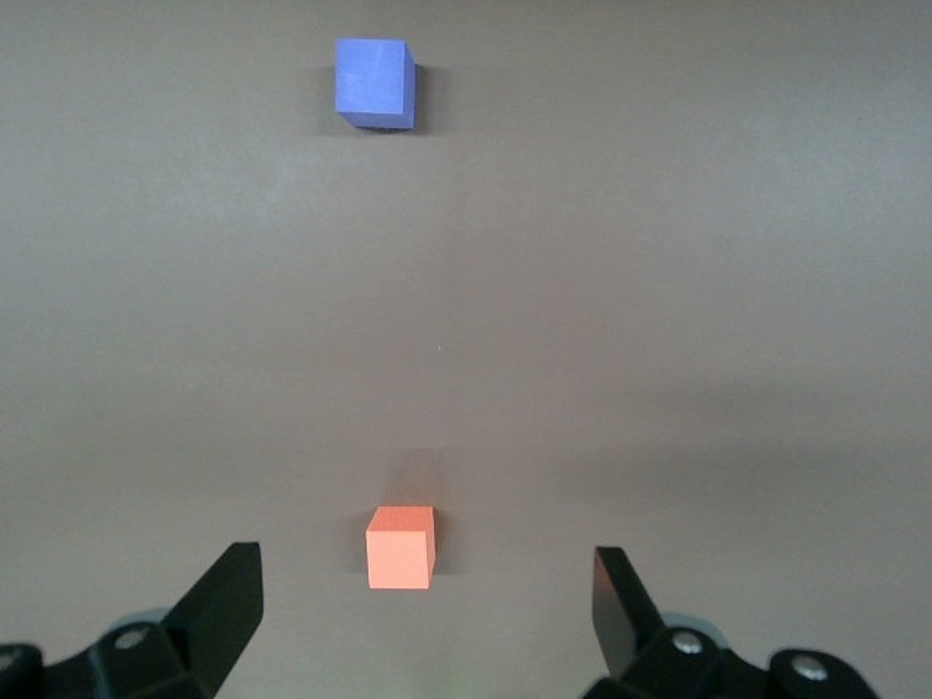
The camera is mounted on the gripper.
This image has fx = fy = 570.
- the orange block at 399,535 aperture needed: 6.7 centimetres.
